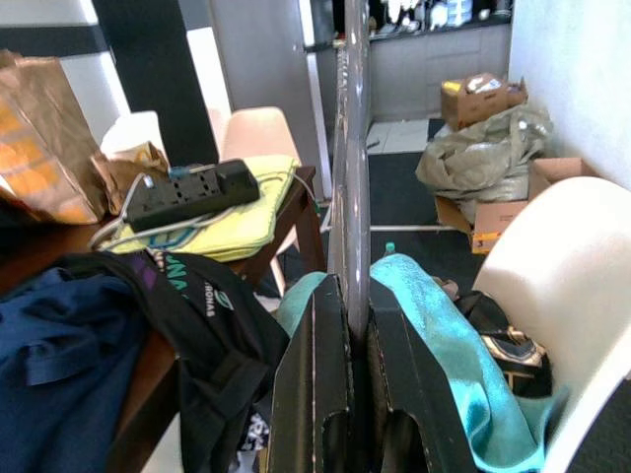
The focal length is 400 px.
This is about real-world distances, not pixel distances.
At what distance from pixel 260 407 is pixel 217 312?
0.345 ft

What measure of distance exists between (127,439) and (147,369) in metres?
0.066

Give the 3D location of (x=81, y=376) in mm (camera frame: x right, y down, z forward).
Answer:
(-204, 128, 351)

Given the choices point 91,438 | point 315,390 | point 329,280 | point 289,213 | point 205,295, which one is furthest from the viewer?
point 289,213

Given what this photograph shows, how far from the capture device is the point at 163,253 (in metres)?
0.482

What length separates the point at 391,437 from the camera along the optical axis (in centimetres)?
6.5

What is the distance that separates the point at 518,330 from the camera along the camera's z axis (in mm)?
520

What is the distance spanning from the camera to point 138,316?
419 millimetres

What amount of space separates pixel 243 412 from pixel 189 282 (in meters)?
0.148

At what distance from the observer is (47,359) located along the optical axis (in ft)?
1.111

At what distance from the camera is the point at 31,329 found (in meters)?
0.355

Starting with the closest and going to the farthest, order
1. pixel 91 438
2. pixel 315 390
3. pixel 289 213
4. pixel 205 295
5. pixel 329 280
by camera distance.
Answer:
pixel 315 390 < pixel 329 280 < pixel 91 438 < pixel 205 295 < pixel 289 213

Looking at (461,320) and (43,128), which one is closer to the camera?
(461,320)

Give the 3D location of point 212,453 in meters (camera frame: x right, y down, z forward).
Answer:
(-0.094, 0.207, 0.371)

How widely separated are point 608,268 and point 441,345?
7.65 inches

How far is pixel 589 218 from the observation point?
1.556 ft

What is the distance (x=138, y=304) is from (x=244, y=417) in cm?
16.0

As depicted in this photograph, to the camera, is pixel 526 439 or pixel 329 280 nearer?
pixel 329 280

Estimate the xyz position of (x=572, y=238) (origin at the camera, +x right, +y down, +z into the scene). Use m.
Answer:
(0.319, 0.010, 0.489)

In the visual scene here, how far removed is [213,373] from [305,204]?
42.6cm

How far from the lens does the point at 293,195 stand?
2.309 feet

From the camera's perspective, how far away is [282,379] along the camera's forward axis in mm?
71

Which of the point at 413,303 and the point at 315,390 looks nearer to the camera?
the point at 315,390
